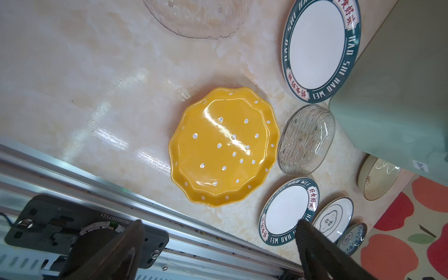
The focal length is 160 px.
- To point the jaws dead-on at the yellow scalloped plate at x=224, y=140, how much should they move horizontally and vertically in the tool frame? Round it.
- Right by 1cm / down by 4cm
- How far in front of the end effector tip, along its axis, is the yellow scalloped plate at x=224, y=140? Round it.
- 18cm
